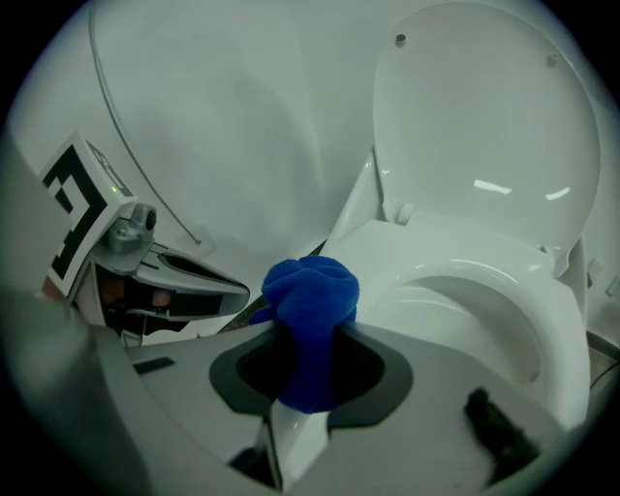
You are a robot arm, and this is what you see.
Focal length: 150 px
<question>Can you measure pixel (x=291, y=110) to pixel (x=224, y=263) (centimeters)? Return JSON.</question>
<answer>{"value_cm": 63.8}</answer>
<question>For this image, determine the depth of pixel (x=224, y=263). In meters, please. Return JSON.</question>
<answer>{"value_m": 0.463}</answer>
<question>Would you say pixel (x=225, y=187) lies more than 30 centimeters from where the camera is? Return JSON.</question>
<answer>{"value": true}</answer>
